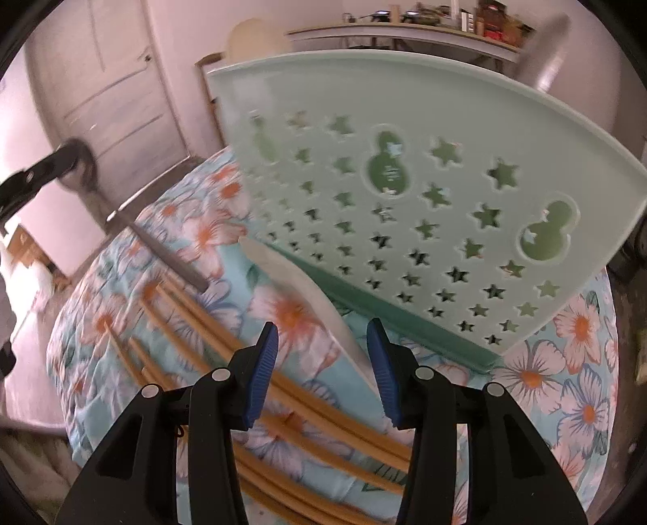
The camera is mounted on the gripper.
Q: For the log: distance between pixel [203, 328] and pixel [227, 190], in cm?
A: About 14.2 cm.
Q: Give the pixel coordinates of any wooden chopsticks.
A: [307, 404]
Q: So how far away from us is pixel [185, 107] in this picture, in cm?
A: About 124.3 cm.
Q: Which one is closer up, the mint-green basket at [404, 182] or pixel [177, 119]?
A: The mint-green basket at [404, 182].
